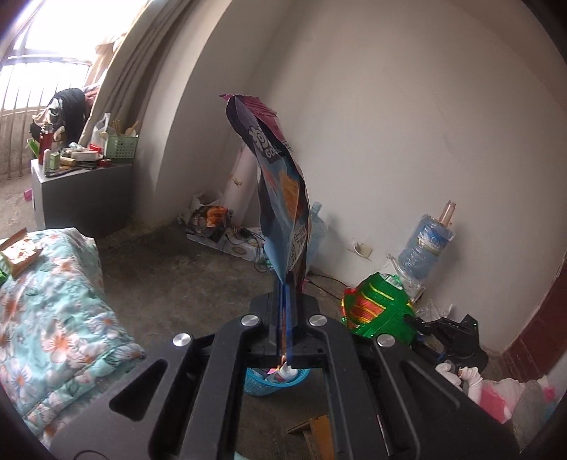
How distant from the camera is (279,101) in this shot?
1335 mm

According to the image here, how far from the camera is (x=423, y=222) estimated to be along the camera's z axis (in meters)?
1.151

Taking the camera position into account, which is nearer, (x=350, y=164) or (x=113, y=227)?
(x=113, y=227)

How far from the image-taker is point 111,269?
77.7 centimetres

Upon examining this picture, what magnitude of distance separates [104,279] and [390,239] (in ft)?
5.575

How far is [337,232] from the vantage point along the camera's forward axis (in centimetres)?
147.9

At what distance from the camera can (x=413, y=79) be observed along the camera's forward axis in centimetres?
103.3

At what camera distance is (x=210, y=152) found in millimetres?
1397

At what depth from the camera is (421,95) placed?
1.054 metres

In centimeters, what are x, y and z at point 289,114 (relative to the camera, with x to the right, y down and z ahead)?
(2.9, -75.8, 134.5)

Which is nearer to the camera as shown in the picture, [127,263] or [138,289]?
[138,289]

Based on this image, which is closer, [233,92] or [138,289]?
[138,289]

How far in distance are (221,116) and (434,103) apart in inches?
57.73

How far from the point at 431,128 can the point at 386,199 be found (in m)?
0.606

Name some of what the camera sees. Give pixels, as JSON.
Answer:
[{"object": "blue mesh basket", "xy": [264, 385]}, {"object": "green bag", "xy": [379, 308]}, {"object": "grey cabinet", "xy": [82, 197]}, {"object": "floral quilt", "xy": [46, 311]}]

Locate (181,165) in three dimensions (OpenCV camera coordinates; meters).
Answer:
(-0.632, -0.365, 1.188)

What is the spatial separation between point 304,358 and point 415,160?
1491 millimetres

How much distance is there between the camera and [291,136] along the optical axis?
138.7cm
